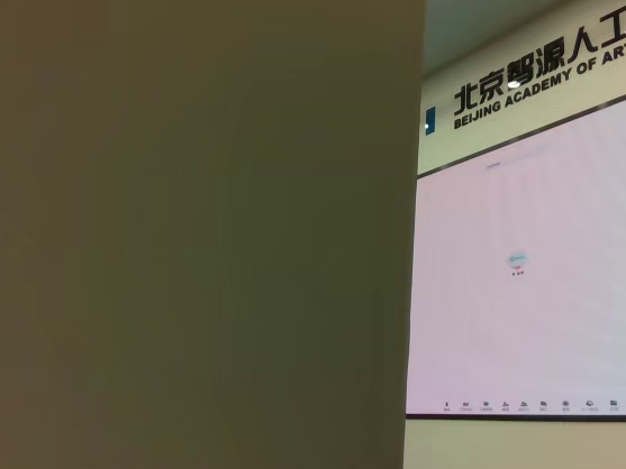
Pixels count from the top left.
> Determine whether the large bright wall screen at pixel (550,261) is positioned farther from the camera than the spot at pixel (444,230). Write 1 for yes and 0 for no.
0
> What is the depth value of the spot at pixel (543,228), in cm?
Its depth is about 445.5 cm.
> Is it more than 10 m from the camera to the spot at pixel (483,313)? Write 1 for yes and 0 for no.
0
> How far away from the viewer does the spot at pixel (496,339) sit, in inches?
Its depth is about 191.0 in.
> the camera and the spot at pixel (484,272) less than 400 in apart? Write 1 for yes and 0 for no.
1
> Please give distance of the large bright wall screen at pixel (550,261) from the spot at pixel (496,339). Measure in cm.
The distance is about 75.3 cm.
